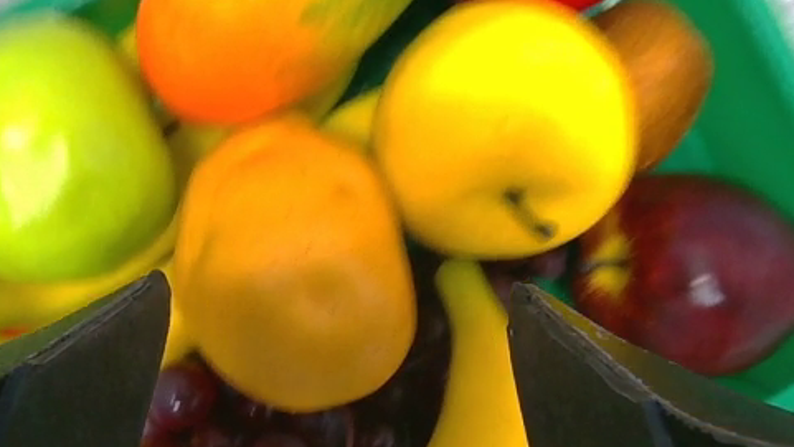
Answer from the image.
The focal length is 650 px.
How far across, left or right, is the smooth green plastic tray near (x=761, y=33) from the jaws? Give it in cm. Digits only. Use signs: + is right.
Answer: +14.0
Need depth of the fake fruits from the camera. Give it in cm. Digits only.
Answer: 17.6
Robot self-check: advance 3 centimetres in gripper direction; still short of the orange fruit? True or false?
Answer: false
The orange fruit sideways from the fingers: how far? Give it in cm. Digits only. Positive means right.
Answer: -1.2
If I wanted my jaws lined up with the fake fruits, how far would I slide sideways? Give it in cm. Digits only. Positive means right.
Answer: +4.4
